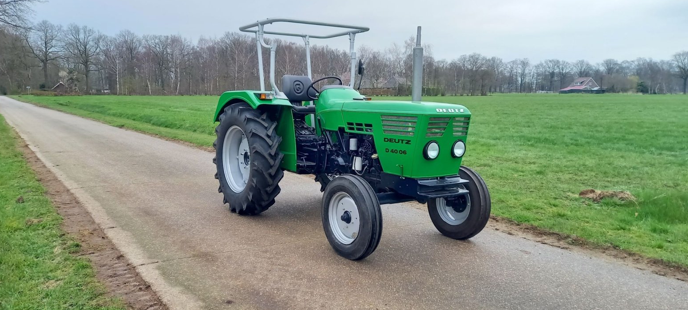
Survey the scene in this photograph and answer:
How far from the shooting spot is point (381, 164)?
453 centimetres

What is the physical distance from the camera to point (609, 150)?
11.5 metres

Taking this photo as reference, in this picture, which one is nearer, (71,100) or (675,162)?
(675,162)

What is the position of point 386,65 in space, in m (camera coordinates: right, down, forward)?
(2.37, -4.93, 26.31)

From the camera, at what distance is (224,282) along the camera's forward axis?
365 centimetres

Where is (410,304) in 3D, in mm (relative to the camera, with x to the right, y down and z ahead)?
(466, 1049, 3345)

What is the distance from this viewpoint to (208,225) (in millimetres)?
5174

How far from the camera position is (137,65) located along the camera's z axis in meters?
72.9

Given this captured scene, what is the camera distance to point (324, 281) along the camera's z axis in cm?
371

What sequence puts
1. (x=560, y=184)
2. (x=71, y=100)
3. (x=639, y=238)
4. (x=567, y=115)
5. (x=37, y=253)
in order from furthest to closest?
(x=71, y=100)
(x=567, y=115)
(x=560, y=184)
(x=639, y=238)
(x=37, y=253)

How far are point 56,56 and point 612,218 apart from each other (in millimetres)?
88123

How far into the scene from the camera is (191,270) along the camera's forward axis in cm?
388

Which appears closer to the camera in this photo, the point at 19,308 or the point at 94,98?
the point at 19,308

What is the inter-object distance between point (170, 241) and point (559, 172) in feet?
22.4

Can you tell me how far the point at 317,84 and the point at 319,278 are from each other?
292 cm

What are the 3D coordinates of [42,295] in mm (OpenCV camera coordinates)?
(-2118, 983, 3330)

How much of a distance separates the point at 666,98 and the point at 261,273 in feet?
214

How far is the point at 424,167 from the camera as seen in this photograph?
4219mm

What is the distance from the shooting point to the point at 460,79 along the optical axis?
78002 mm

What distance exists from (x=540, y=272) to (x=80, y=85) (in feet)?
277

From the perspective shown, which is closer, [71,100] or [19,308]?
[19,308]

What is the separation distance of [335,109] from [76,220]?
10.2ft

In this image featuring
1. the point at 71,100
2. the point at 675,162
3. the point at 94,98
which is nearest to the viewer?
the point at 675,162
